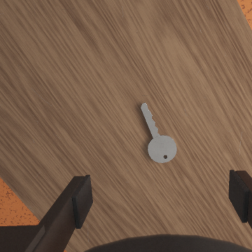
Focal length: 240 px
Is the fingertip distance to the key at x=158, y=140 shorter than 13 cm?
yep

